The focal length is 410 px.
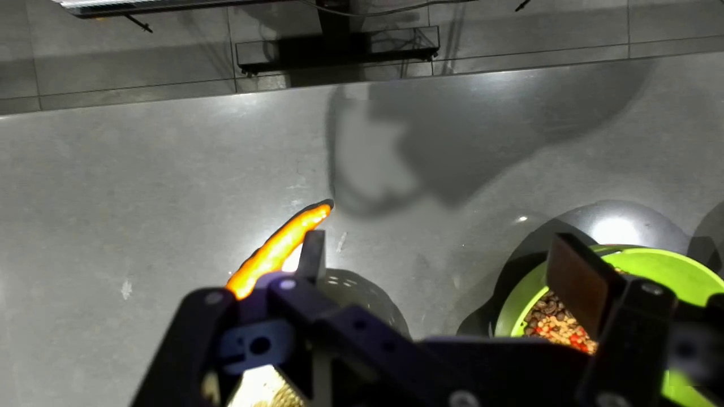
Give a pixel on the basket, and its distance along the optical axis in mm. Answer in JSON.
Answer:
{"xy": [266, 390], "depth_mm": 388}

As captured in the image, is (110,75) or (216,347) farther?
(110,75)

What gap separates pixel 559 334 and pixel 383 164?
0.751ft

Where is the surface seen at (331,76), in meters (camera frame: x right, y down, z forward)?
(-0.091, -0.364, 1.170)

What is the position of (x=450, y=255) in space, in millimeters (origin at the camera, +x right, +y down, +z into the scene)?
(83, 48, 395)

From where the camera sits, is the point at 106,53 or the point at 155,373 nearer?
the point at 155,373

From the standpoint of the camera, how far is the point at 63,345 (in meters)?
0.396

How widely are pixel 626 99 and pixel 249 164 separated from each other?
0.354m

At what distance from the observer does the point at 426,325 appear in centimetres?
40.1

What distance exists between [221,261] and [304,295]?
1.001 ft

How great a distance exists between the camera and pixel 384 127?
382mm

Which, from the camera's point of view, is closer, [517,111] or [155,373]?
[155,373]

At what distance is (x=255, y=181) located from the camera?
15.13 inches

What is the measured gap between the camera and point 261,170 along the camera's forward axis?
384 millimetres

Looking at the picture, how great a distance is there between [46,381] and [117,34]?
1057 millimetres

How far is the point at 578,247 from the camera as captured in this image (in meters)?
0.143

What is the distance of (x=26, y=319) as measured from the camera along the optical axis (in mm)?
393

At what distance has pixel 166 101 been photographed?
377mm
